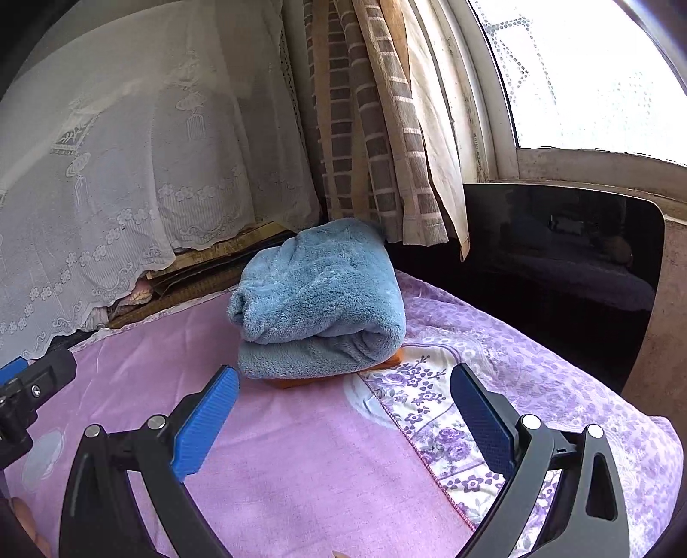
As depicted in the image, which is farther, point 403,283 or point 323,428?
point 403,283

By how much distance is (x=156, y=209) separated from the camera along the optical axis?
0.515 m

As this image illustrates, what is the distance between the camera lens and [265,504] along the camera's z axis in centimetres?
14.7

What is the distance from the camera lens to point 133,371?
1.107ft

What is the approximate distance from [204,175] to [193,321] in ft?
1.327

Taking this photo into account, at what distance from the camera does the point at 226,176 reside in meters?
0.615

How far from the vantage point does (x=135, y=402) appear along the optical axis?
10.65 inches

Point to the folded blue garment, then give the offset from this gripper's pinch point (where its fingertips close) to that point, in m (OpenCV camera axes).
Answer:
(320,300), offset (-0.025, -0.029, 0.117)

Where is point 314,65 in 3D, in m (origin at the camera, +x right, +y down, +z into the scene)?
(-0.074, -0.540, 0.454)

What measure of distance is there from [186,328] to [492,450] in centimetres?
47.5

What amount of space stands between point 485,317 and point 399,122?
0.282 meters

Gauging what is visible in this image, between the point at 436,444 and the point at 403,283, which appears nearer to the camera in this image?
the point at 436,444

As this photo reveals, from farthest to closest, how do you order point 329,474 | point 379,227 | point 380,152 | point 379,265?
1. point 379,227
2. point 380,152
3. point 379,265
4. point 329,474

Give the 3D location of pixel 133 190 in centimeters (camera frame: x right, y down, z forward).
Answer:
(-54.3, -26.2, 47.8)

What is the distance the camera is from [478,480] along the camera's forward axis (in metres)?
0.134

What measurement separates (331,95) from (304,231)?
363mm

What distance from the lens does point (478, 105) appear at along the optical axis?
0.410 m

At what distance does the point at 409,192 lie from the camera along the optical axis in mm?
334
